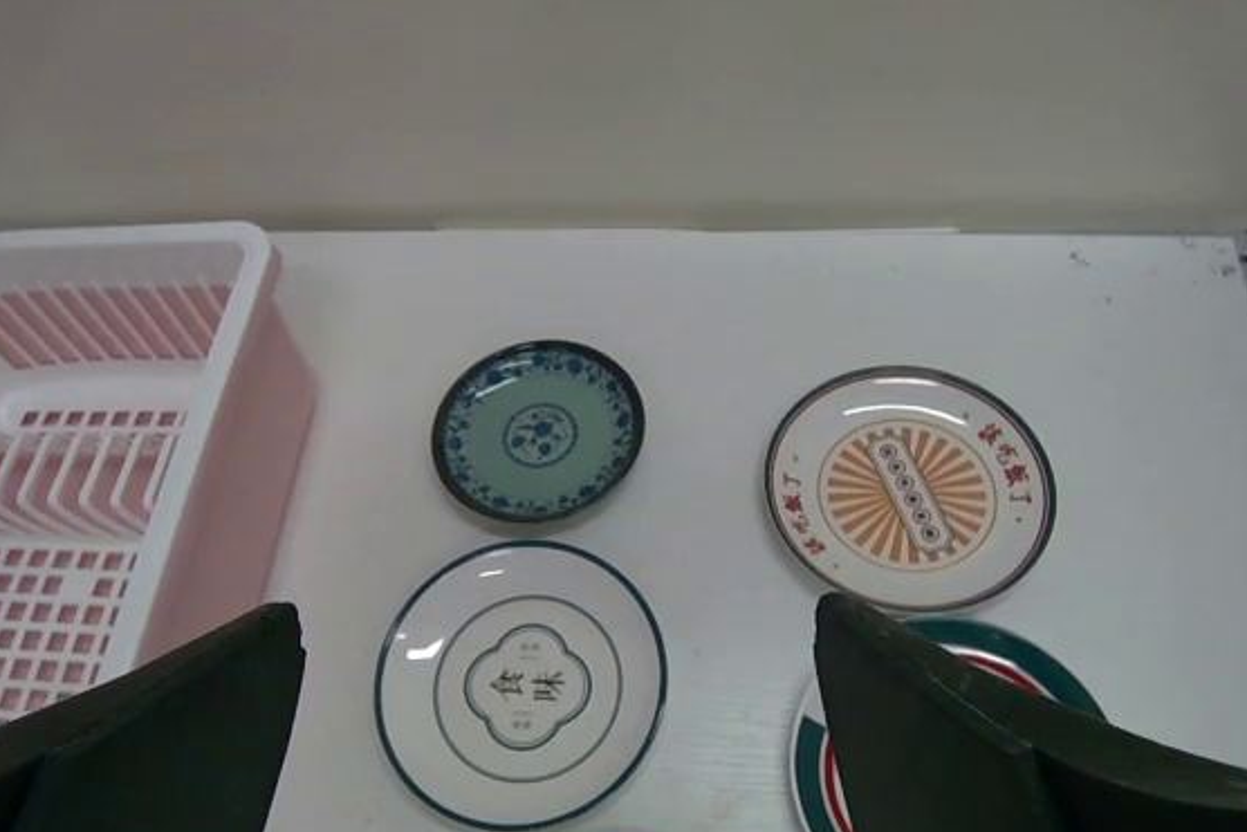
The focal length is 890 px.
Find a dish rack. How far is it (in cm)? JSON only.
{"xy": [93, 395], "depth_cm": 68.0}
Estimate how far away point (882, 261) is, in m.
0.668
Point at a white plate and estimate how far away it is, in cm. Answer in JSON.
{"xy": [909, 485], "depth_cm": 57.4}
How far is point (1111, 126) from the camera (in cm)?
59.0
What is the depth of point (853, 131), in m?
0.618
